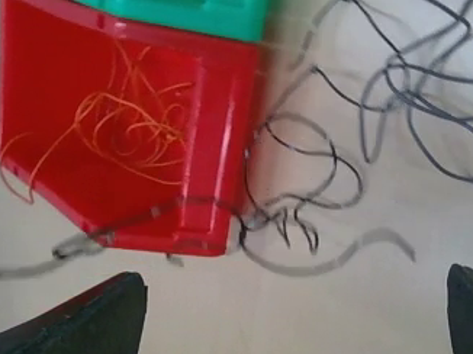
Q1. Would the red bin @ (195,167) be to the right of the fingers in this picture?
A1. No.

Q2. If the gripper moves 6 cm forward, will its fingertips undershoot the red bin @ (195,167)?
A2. Yes.

